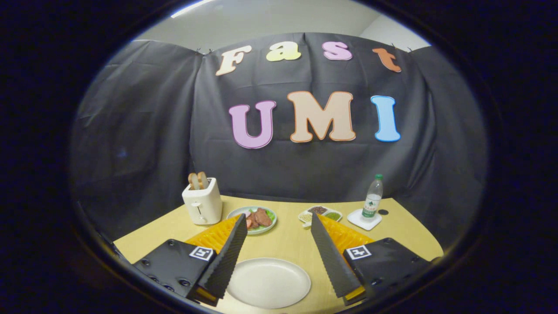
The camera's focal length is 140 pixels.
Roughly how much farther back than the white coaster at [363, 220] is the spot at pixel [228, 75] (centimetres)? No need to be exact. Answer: 29
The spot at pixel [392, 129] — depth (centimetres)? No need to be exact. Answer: 63
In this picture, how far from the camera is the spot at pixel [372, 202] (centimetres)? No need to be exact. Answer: 44
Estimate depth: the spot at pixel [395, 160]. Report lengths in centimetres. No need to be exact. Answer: 65
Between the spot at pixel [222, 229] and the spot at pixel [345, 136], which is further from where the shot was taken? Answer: spot at pixel [345, 136]
